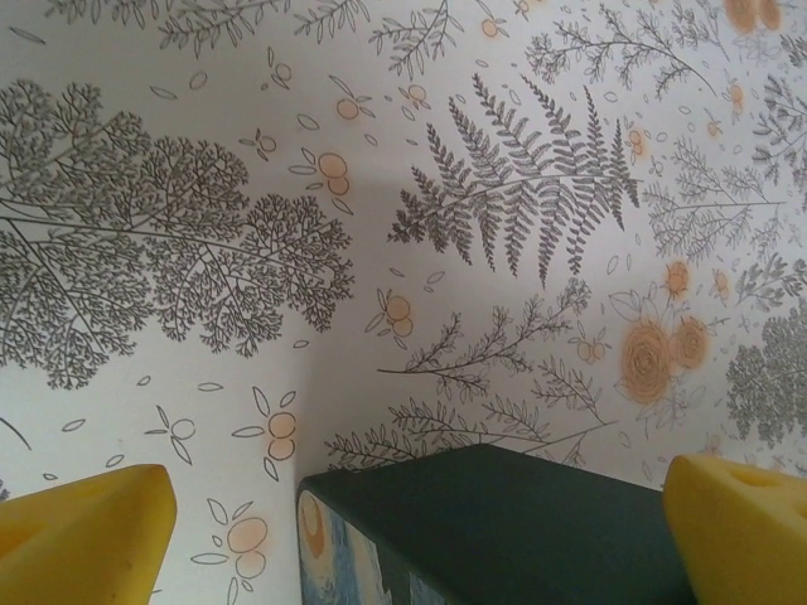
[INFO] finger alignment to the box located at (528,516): right 1.1 inches; down 1.1 inches
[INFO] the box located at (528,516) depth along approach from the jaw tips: 0.7 inches
